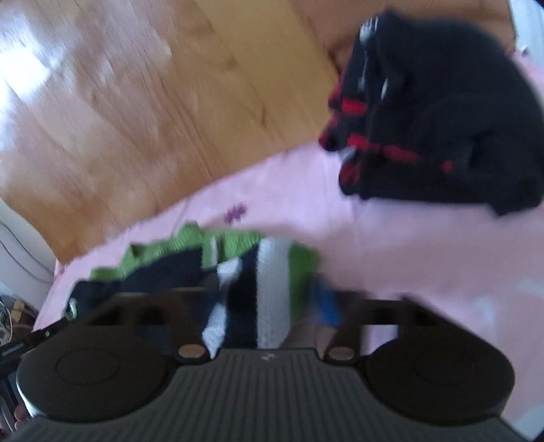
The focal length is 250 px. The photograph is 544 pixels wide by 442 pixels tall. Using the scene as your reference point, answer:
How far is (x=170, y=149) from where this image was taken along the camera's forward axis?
352 mm

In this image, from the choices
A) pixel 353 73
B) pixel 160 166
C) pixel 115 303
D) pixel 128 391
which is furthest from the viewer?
pixel 160 166

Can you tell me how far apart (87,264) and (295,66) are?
1.745 ft

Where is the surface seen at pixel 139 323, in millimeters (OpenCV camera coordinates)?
(-44, 30, 70)

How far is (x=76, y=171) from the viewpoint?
1.032 ft

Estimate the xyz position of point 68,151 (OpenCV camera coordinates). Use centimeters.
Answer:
(-33.5, -12.9, 28.9)

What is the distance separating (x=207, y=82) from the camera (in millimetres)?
300

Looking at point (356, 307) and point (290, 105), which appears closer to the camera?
point (356, 307)

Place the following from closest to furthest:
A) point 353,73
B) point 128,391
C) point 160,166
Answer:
point 128,391
point 353,73
point 160,166

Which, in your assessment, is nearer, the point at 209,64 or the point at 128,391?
the point at 128,391

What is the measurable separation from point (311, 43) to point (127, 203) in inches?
15.48

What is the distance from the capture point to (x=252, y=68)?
0.979 ft

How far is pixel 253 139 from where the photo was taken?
372 millimetres

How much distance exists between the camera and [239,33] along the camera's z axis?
26.0 cm

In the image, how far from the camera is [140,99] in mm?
287

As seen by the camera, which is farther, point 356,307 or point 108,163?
point 108,163

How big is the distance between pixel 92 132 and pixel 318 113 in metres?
0.35

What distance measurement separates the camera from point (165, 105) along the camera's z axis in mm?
304

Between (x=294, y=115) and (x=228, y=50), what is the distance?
14.2 centimetres

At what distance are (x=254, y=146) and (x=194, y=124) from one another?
0.10 m

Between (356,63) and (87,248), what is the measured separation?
55.6 centimetres

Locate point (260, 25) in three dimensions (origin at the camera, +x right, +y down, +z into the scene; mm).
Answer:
(-20, -278, 257)

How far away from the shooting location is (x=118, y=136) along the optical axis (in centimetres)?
31.0
